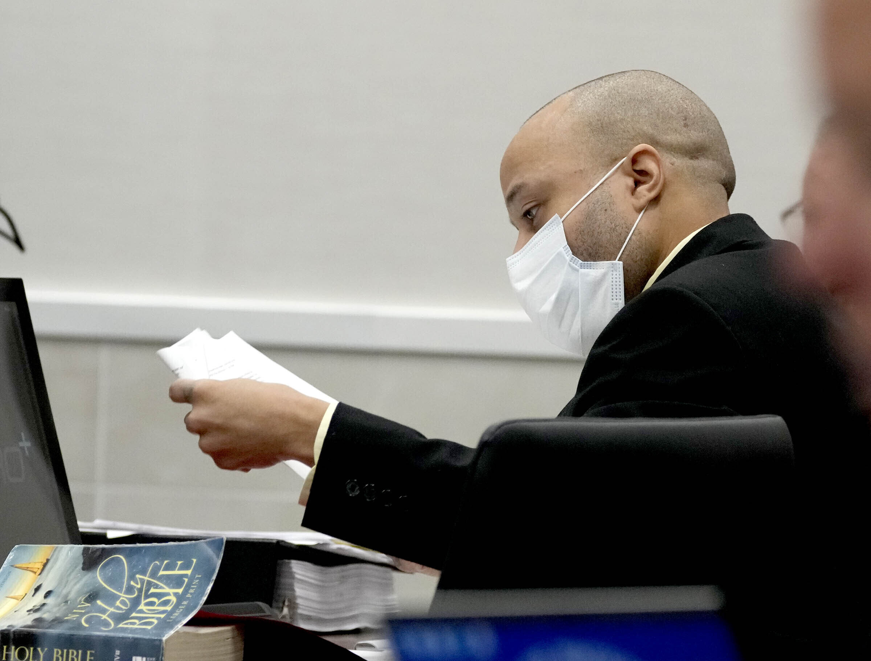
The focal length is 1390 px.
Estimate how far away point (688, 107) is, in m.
1.317
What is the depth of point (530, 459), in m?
0.739
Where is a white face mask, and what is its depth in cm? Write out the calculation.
Pixel: (567, 284)
Edges: (556, 214), (574, 352)
Size in pixels = sqrt((574 - 556)^2 + (352 - 214)^2) = 139 px
Real size: about 13.3 cm
Distance = focal length * real size / size in pixels = 1390 * 13.3 / 139 = 133.0 cm
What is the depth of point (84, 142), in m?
1.770
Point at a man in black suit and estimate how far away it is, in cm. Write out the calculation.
Pixel: (636, 348)
Edges: (218, 463), (761, 233)
Size in pixels = sqrt((761 - 218)^2 + (463 - 233)^2) = 590 px
Real size: about 46.1 cm
Distance = focal length * real size / size in pixels = 1390 * 46.1 / 590 = 108.6 cm
